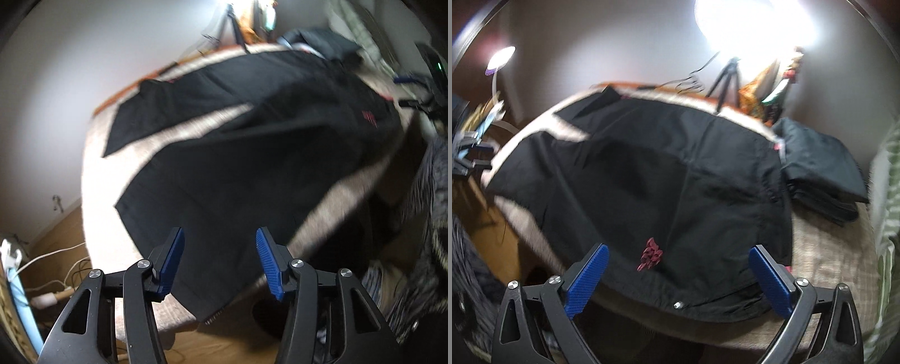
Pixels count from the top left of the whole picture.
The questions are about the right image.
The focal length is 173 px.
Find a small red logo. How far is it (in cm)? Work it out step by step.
Location: (650, 253)
Opposite edges: (641, 253), (661, 260)
Apparent size = √((661 − 641)² + (260 − 253)²) = 21 px
Actual size ≈ 2.4 cm
Depth = focal length × actual size ÷ apparent size = 173 × 2.4 ÷ 21 = 19.8 cm
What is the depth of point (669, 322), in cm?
15.2
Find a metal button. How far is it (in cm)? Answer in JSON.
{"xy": [678, 305], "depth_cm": 15.2}
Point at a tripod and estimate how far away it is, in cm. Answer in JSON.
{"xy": [731, 70], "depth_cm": 39.3}
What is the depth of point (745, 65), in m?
0.408
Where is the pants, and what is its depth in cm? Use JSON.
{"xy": [665, 174], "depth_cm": 25.3}
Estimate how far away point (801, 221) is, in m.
0.256
